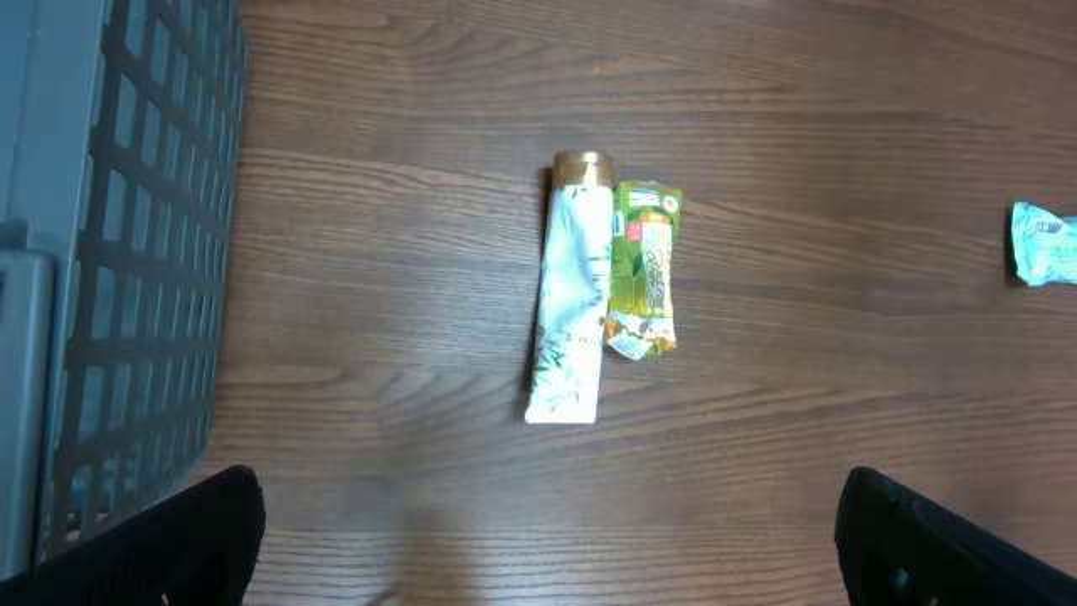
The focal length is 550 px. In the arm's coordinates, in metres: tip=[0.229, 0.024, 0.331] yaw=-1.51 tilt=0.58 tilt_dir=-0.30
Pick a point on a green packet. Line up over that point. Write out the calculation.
Green packet: pixel (641, 337)
Going straight down, the gripper lands at: (439, 383)
Gap right in the picture ≈ 0.150 m
Gap up in the picture ≈ 0.037 m
Picture right, in the arm's axes = (cos(yaw), sin(yaw)) = (cos(-1.51), sin(-1.51)) = (0.061, -0.998)
Picture up, in the arm's axes = (-sin(yaw), cos(yaw)) = (0.998, 0.061)
Move = gap right * picture right + gap up * picture up = 0.150 * (0.061, -0.998) + 0.037 * (0.998, 0.061) = (0.046, -0.147) m
Target = tip + move = (0.229, 0.024) + (0.046, -0.147) = (0.275, -0.123) m
Length of the move = sqrt(0.046^2 + (-0.147)^2) = 0.154 m
Lined up already (within 0.02 m)? 0.154 >= 0.02, so no
